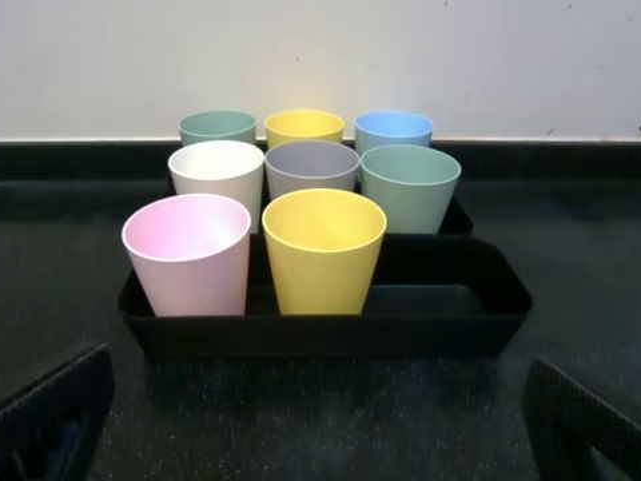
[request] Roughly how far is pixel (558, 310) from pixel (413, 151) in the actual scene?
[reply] 16.5 centimeters.
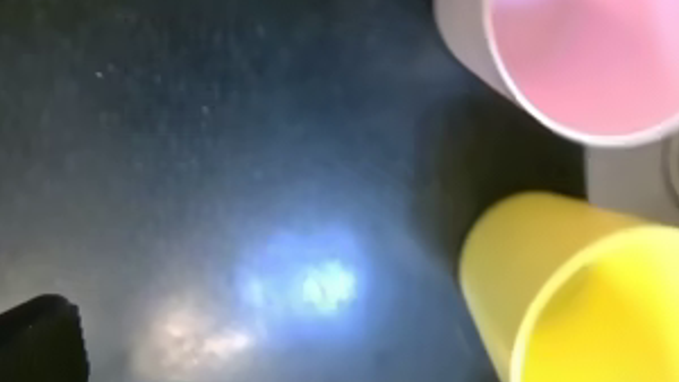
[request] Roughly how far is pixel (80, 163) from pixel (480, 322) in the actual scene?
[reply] 14.1 centimeters.
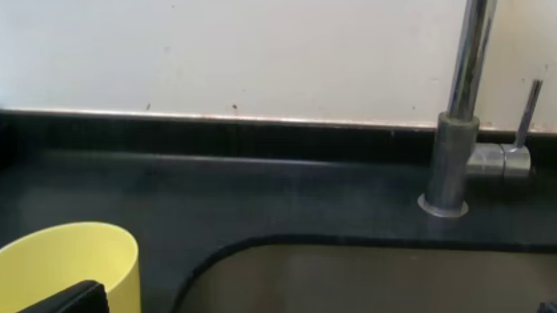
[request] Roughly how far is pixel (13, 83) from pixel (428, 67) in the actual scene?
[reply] 46.1 centimeters.
